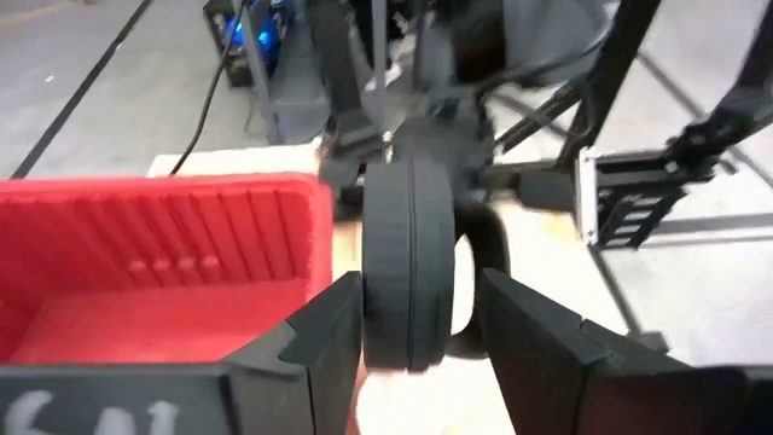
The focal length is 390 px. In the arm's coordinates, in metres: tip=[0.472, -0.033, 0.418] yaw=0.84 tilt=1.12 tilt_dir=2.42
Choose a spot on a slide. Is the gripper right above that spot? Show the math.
Slide: pixel (408, 272)
Going straight down, the gripper lands at: (425, 289)
Error right in the image ≈ -0.005 m
Error up in the image ≈ 0.001 m
Image right, in the arm's axes = (cos(yaw), sin(yaw)) = (cos(0.84), sin(0.84)) = (0.667, 0.745)
Image up, in the arm's axes = (-sin(yaw), cos(yaw)) = (-0.745, 0.667)
Move = error right · image right + error up · image up = -0.005 · (0.667, 0.745) + 0.001 · (-0.745, 0.667) = (-0.004, -0.003) m
Target = tip + move = (0.472, -0.033) + (-0.004, -0.003) = (0.468, -0.036) m
Length of the move = √((-0.004)² + (-0.003)²) = 0.005 m
Lined up (within 0.02 m)? 0.005 < 0.02, so yes
